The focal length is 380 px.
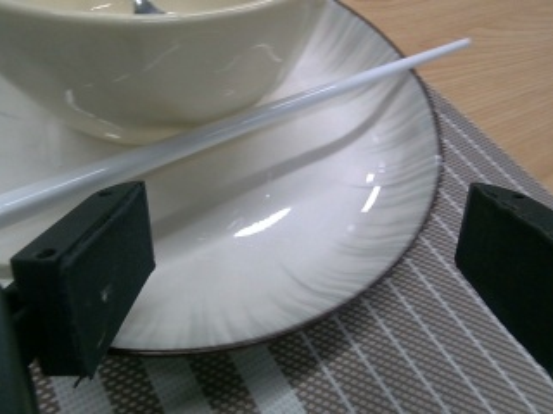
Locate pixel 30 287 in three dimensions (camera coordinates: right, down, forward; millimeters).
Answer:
(-41, 13, 63)

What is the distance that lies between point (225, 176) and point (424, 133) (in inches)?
3.02

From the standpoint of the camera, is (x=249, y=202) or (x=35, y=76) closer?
(x=35, y=76)

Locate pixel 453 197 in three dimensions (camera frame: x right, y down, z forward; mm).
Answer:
(78, -4, 163)

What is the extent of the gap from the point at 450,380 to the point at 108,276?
0.11 metres

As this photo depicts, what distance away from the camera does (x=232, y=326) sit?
9.5cm

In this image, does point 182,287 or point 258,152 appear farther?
point 258,152

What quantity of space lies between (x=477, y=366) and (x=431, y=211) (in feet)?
0.18

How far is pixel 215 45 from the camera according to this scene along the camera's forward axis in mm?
87

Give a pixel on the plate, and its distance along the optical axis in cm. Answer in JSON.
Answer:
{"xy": [287, 233], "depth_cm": 13.3}

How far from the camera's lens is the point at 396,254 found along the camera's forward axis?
10.5 cm

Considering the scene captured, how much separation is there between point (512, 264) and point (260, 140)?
4.09 inches

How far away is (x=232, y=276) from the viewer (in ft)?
0.40

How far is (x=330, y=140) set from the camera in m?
0.16

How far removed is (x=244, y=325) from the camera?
9.6cm

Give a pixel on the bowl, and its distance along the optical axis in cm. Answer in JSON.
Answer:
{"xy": [140, 59], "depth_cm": 8.4}

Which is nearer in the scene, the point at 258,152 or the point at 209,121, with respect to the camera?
the point at 209,121

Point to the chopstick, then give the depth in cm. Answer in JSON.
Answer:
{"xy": [201, 144], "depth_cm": 11.8}

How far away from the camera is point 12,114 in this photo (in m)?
0.14

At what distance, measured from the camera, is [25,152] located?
13.4 cm
